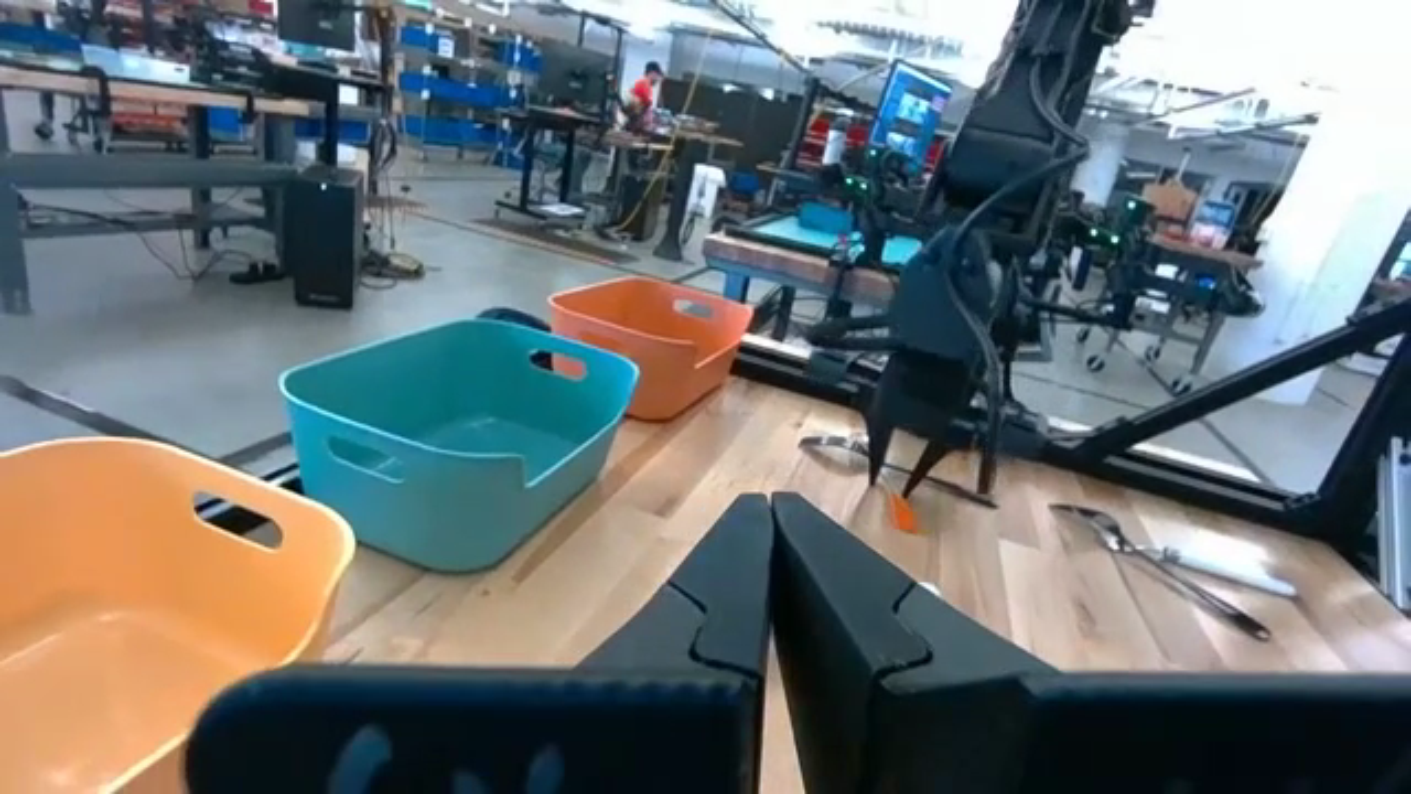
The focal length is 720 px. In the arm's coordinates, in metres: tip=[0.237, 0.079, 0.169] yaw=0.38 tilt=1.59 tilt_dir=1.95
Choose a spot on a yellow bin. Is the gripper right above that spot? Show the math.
Yellow bin: pixel (159, 607)
Spot straight below the gripper: below the image
Offset right in the image ≈ -0.216 m
Offset up in the image ≈ 0.155 m
Image right, in the arm's axes = (cos(yaw), sin(yaw)) = (cos(0.38), sin(0.38)) = (0.929, 0.371)
Image up, in the arm's axes = (-sin(yaw), cos(yaw)) = (-0.371, 0.929)
Move = offset right × image right + offset up × image up = -0.216 × (0.929, 0.371) + 0.155 × (-0.371, 0.929) = (-0.258, 0.064) m
Goal = tip + move = (0.237, 0.079) + (-0.258, 0.064) = (-0.021, 0.143) m
Length of the move = √((-0.258)² + 0.064²) = 0.266 m
Lined up (within 0.02 m)? 0.266 ≥ 0.02, so no
